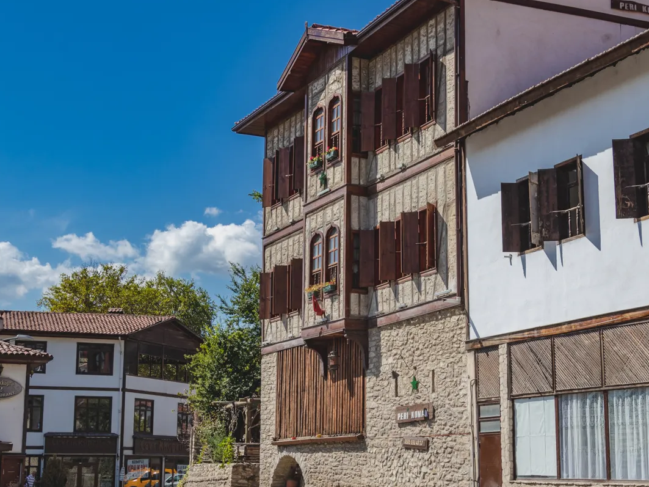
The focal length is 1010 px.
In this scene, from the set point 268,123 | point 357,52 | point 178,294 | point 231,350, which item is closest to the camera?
point 357,52

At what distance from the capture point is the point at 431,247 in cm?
2016

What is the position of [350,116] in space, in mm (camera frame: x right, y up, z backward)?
(590, 2916, -23224)

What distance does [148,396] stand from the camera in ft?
168

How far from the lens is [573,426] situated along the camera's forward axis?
51.9ft

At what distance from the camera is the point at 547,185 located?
16564mm

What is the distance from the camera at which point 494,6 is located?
2042cm

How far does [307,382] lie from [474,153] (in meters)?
8.43

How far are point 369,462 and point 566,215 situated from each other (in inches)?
315

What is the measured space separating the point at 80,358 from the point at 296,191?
26876 mm

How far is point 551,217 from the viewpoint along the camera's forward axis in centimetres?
1642

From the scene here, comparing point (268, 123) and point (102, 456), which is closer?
point (268, 123)

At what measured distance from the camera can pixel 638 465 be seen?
47.3 feet

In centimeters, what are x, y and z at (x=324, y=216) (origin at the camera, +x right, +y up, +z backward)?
(0, 65, -2390)

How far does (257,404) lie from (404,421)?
11406 mm

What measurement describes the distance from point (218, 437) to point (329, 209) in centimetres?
1127

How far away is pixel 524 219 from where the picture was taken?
17.5 meters

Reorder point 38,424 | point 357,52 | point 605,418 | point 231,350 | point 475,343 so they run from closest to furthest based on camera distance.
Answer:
point 605,418, point 475,343, point 357,52, point 231,350, point 38,424

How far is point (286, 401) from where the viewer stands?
84.8ft

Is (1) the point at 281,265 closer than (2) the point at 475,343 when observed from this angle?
No

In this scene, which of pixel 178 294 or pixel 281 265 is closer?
pixel 281 265

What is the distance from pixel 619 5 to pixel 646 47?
24.7 feet

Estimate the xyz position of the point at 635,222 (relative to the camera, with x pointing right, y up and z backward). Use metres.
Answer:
(4.56, 0.31, -14.75)
